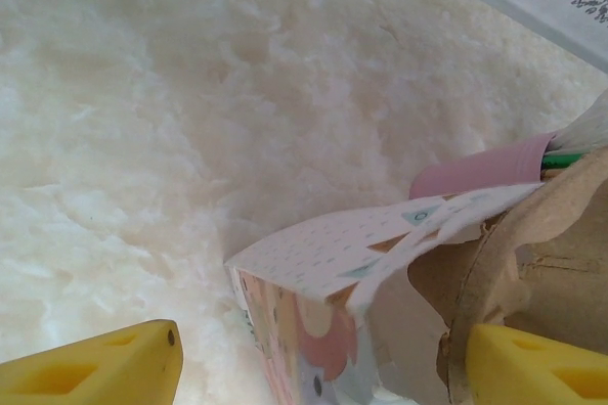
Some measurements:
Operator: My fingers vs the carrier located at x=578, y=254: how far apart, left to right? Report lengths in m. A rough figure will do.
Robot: right: 0.10 m
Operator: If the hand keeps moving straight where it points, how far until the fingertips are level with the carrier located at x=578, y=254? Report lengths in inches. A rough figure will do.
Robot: ~2 in
